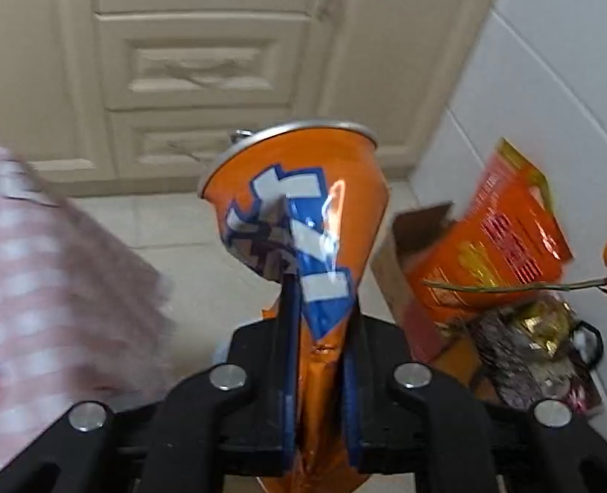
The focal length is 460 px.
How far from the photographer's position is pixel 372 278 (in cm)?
112.3

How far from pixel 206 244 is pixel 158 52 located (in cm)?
48.0

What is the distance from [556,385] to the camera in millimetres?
704

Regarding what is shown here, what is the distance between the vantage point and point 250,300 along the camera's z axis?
1.039 m

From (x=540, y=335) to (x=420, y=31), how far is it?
0.661 m

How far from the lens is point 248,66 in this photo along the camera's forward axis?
0.862 meters

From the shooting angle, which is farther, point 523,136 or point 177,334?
point 177,334

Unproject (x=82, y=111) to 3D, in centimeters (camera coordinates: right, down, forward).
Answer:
(-47.3, -27.1, 85.2)

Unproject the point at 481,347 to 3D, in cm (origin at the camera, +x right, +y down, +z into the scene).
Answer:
(30.6, 18.4, 74.0)

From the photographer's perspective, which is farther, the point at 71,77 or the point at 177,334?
the point at 177,334

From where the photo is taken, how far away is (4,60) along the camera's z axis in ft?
2.282

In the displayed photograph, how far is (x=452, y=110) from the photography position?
41.88 inches

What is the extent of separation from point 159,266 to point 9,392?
0.878 metres

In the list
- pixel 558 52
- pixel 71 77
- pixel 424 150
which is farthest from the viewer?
pixel 424 150

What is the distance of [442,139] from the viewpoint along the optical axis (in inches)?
44.44

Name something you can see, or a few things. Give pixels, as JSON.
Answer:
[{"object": "crushed orange aluminium soda can", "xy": [302, 240]}]

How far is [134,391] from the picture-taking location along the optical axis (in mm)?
268

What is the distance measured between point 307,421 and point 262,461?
0.065ft
